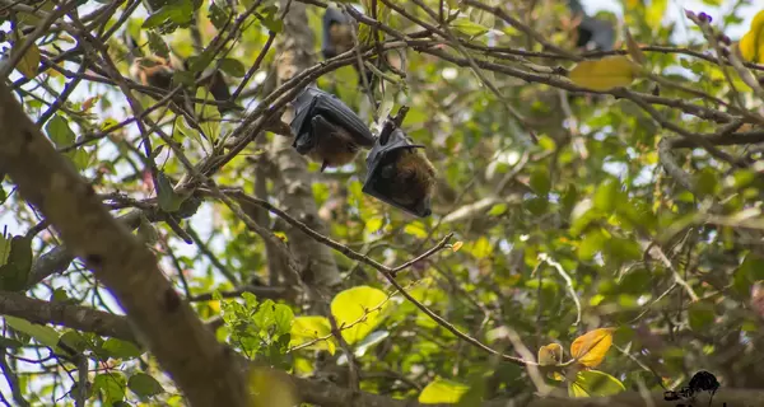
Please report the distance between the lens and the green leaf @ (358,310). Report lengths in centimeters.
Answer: 291.1
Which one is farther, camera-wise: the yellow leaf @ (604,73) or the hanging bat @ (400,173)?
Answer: hanging bat
